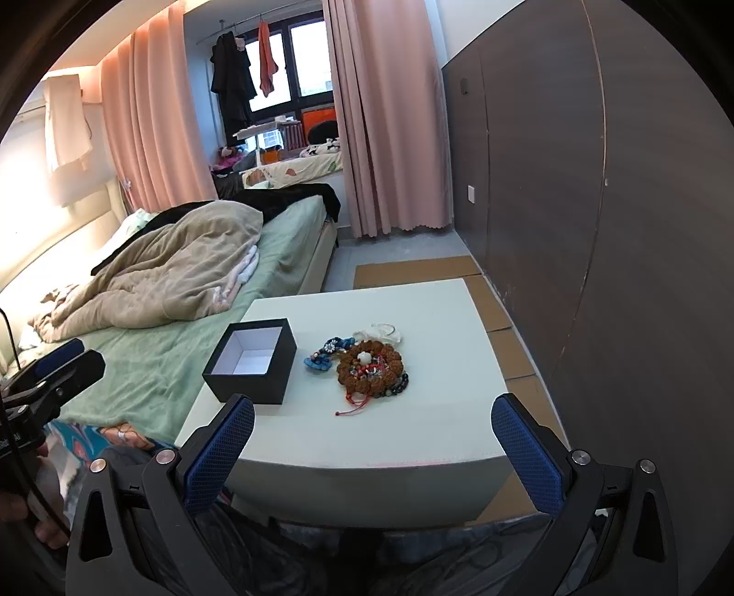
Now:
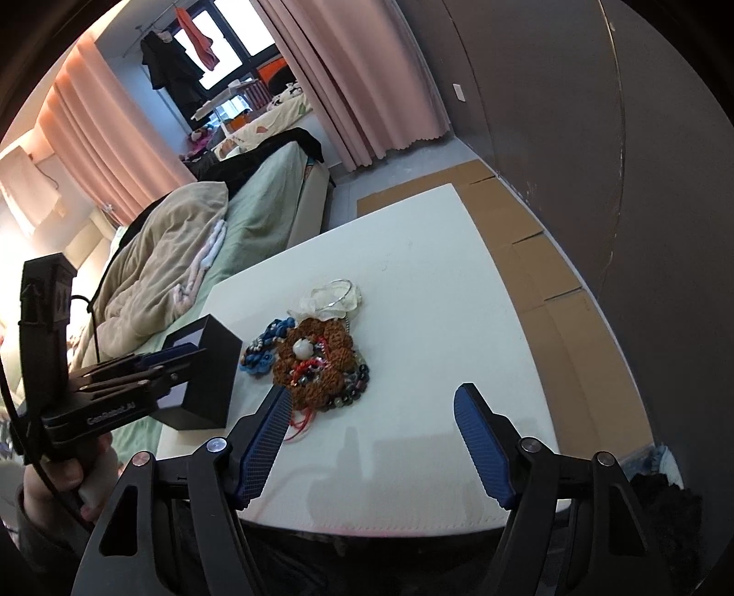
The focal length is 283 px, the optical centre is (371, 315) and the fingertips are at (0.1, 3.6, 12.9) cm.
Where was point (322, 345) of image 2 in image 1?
[378, 358]
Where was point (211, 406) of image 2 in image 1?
[276, 384]
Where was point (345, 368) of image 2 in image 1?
[398, 372]
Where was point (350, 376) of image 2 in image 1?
[398, 378]
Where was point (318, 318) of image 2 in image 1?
[379, 341]
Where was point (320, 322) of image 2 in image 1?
[380, 344]
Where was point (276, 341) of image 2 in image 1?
[340, 350]
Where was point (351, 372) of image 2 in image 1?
[399, 376]
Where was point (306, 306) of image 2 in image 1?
[370, 333]
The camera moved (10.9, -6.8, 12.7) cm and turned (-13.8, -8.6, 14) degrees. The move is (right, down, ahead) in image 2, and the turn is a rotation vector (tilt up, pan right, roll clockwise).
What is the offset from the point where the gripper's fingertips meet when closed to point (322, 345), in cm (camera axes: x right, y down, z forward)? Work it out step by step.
Same point in image 1: (378, 358)
Lens distortion: small
Corrected for the turn = (378, 358) rotated by (13.8, 8.6, -14) degrees = (423, 282)
Parallax in x = 423 - 322 = 101 px
Pixels from centre = 423 - 371 = 52 px
Depth = (focal length · move right - pixels from centre · move ahead) / parallax = (283 · 10.9 - 52 · 12.7) / 101 = (3084.7 - 660.4) / 101 = 2424.3 / 101 = 24.0 cm
Right of the camera = (x - centre x) · depth / focal length = (322 - 371) · 24.0 / 283 = -4.2 cm
Down from the camera = (y - centre y) · depth / focal length = (345 - 315) · 24.0 / 283 = 2.5 cm
Offset = (right, down, depth) - fingertips = (-4.2, 2.5, 24.0) - (0.1, 3.6, 12.9) = (-4.3, -1.1, 11.1) cm
Would closing now pinch that exact spot? no
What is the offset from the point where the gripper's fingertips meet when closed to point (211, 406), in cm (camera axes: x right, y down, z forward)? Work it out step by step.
Same point in image 1: (276, 384)
Lens distortion: too large to triangulate
Depth ≈ 24.2 cm
Right of the camera ≈ -16.1 cm
Down from the camera ≈ 9.2 cm
Offset = (right, down, depth) - fingertips = (-16.1, 9.2, 24.2) - (0.1, 3.6, 12.9) = (-16.2, 5.6, 11.3) cm
Would closing now pinch that exact spot? no
